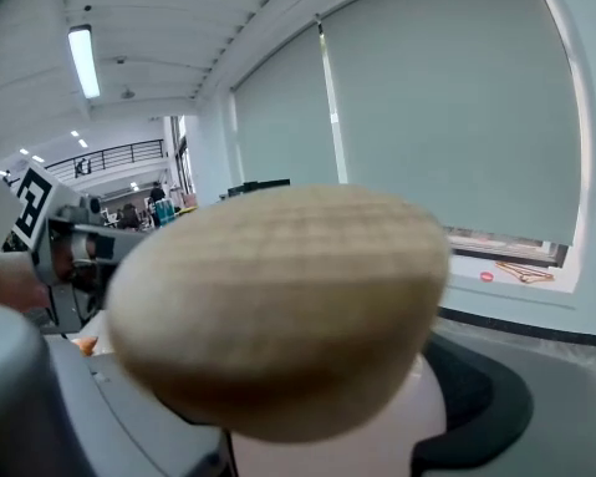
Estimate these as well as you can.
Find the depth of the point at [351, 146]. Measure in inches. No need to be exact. approximately 57 inches
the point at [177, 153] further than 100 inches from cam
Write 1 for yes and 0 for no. 1
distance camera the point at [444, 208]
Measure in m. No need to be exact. approximately 1.03 metres
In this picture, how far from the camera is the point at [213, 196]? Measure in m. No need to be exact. approximately 3.65 metres
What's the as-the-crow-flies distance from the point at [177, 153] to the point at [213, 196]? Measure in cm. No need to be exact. approximately 478 centimetres
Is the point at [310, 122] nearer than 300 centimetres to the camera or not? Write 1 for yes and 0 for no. 1
